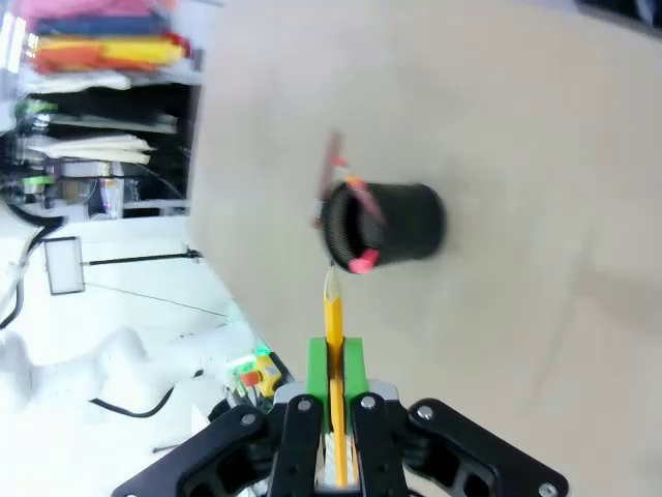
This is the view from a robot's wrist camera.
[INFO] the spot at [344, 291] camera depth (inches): 19.5
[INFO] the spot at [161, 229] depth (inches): 74.2
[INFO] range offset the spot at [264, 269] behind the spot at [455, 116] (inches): 12.5
